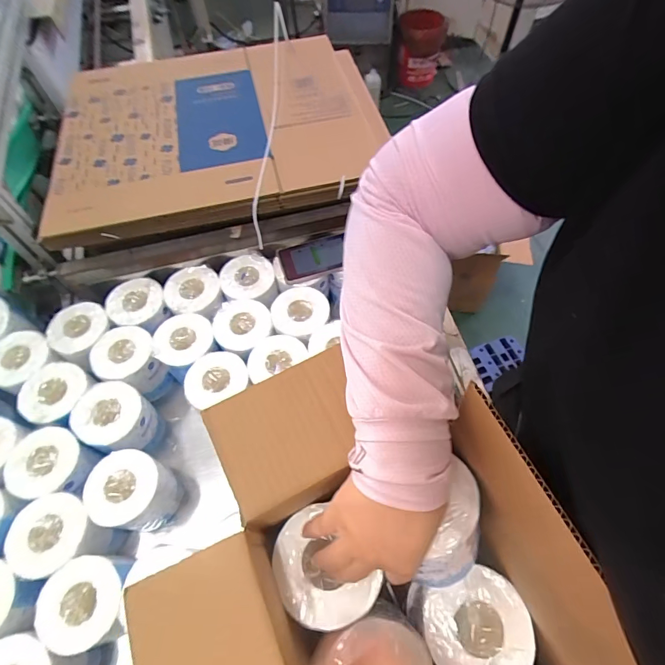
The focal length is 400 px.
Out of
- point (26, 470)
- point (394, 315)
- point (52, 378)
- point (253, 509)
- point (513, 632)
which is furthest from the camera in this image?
point (52, 378)

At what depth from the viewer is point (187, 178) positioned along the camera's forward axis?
0.707 m

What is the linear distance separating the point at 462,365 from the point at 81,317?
63.0 centimetres

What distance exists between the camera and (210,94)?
2.845 feet

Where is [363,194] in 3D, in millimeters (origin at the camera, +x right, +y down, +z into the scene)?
(23, -102, 297)

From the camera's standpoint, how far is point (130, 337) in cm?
66.6

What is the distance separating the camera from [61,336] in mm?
670

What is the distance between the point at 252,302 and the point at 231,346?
0.088 metres

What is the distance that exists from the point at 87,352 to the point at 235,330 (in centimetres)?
24.5

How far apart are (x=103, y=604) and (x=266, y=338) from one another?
39.9cm

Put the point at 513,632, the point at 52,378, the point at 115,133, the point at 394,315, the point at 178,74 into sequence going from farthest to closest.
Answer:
the point at 178,74 → the point at 115,133 → the point at 52,378 → the point at 513,632 → the point at 394,315

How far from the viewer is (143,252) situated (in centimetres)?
69.5

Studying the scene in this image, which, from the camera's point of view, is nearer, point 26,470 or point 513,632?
point 513,632

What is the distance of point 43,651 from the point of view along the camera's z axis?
1.528ft

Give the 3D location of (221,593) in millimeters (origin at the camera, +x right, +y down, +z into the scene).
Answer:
(-85, 201, 310)

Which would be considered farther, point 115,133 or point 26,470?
point 115,133

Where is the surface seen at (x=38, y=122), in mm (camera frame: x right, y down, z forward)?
(-684, -487, 937)

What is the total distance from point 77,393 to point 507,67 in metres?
0.662

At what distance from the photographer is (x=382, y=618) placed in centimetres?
37.3

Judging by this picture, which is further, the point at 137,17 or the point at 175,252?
the point at 137,17

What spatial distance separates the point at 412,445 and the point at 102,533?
0.492 m

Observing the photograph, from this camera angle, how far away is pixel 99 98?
0.842m

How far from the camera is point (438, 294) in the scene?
296mm
